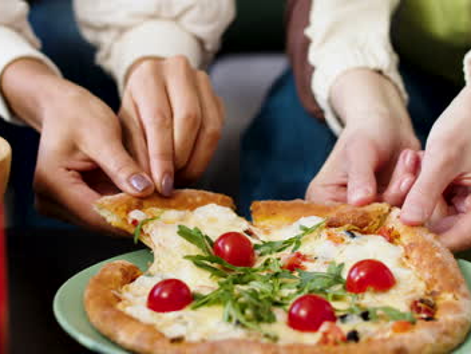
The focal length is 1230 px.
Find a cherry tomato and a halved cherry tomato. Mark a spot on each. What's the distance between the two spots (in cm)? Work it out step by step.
Cherry tomato: at (309, 313), depth ≈ 75.1 cm
Halved cherry tomato: at (369, 276), depth ≈ 79.9 cm
Offset in the image plane ≈ 4.5 cm
Depth offset = 79.9 − 75.1 = 4.8 cm
Straight-line distance = √(offset in the image plane² + depth offset²) = √(4.5² + 4.8²) = 6.6 cm
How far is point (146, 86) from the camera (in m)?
1.061
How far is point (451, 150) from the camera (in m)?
0.940
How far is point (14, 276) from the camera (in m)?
0.912
